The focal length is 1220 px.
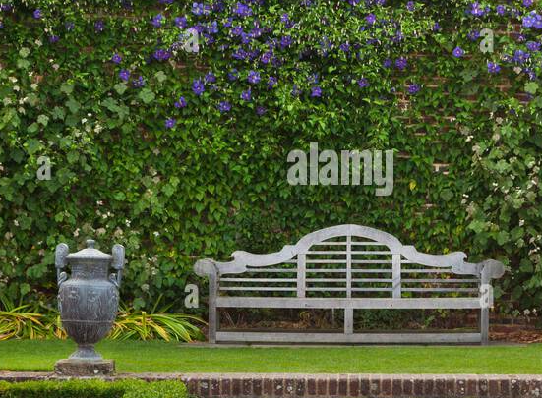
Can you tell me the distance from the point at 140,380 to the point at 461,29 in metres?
5.27

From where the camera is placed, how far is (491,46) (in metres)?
11.0

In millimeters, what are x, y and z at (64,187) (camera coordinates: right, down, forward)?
(-1799, -102, 10771)

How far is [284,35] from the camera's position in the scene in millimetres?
10922

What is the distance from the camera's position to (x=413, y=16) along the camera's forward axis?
36.4 ft

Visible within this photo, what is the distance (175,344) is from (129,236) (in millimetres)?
1176

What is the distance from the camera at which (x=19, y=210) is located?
10759mm

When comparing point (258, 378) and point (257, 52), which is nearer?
point (258, 378)

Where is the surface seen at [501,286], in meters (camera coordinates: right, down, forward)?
(2.10, 0.80, 11.01)

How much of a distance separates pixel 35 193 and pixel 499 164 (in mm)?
4086

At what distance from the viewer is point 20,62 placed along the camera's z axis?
10783mm

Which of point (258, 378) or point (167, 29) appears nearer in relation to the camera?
point (258, 378)

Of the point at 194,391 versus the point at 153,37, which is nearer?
the point at 194,391

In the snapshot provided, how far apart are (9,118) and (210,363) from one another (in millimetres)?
3144

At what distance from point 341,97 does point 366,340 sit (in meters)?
2.26

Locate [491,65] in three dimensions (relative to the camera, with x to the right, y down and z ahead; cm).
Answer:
(199, -121, 1094)

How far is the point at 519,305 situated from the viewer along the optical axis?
11.1 metres

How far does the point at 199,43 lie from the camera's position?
11.0 metres

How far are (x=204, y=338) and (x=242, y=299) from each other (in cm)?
71

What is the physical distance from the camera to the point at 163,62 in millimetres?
11114

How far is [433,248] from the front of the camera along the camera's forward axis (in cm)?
1104
